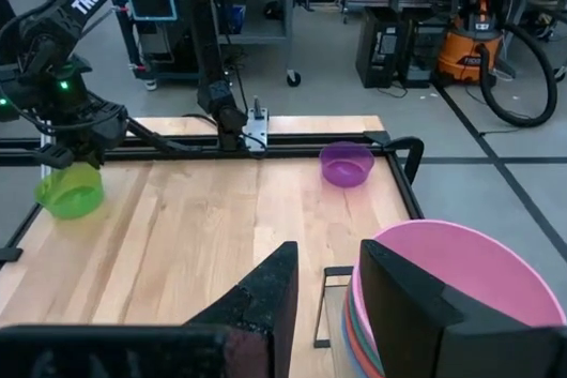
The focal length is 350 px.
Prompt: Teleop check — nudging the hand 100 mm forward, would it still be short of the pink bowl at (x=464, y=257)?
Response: yes

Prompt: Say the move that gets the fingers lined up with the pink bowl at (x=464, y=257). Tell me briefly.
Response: 138 mm right and 100 mm down, then it's aligned.

